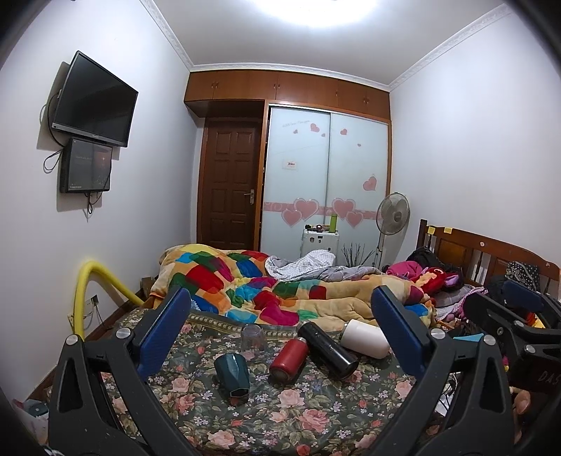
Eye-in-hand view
the white bottle at 364,339 depth (from camera): 0.46 m.
the colourful quilt at 266,284 depth (from camera): 1.03 m.
the dark green faceted cup at 232,378 depth (from camera): 0.34 m.
the black bottle at 328,349 depth (from camera): 0.44 m.
the red bottle at 289,361 depth (from camera): 0.40 m.
the point at 421,243 depth (from camera): 1.60 m.
